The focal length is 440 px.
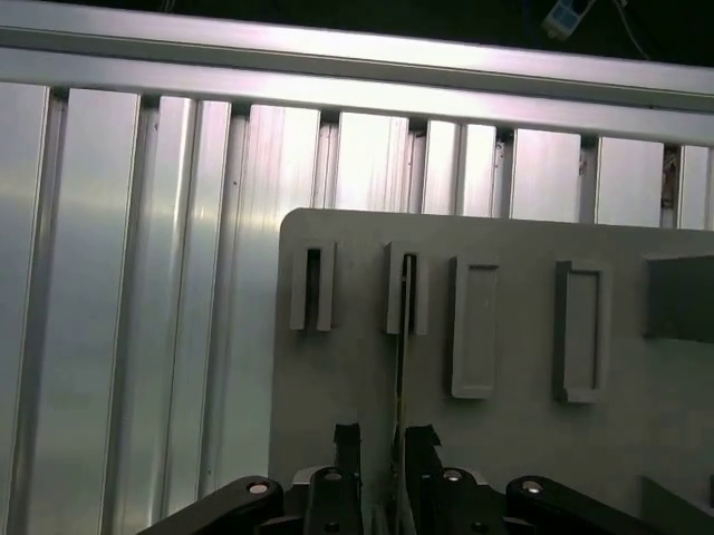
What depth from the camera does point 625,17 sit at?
1.043 metres

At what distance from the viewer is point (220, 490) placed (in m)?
0.104

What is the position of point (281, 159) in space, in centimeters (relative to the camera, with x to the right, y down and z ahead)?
(-3.3, -5.0, 19.5)

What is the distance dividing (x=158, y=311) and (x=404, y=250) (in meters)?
0.110

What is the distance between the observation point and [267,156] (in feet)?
0.639

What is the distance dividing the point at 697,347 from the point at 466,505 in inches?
6.17

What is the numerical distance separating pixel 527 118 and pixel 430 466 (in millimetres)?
157

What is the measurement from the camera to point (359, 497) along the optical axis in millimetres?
104

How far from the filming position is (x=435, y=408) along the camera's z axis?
18.4 centimetres

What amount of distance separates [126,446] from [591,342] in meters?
0.201

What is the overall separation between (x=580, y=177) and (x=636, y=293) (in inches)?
2.24

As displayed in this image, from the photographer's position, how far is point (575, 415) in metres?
0.186

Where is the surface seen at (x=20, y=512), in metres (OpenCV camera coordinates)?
(-0.143, 0.102, 0.186)

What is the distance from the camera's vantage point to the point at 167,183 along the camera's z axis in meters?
0.193

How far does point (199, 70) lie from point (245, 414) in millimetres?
152

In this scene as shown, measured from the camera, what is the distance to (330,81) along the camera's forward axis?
196 millimetres

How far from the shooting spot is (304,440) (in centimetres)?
18.3

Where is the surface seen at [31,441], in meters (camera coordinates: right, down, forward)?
(-0.139, 0.072, 0.187)
